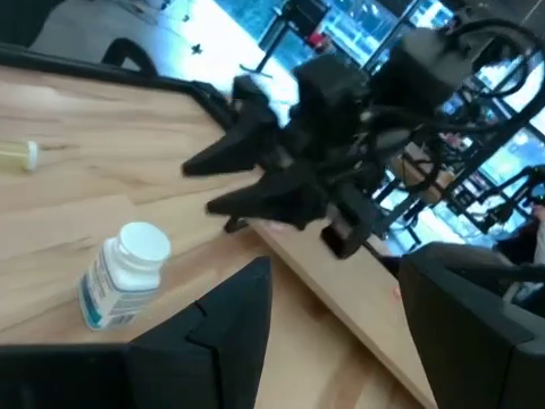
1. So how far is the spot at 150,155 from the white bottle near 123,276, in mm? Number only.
284
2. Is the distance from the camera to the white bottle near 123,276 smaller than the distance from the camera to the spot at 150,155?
Yes.
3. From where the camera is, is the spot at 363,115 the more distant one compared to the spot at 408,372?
No.
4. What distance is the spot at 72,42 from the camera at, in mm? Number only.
2412
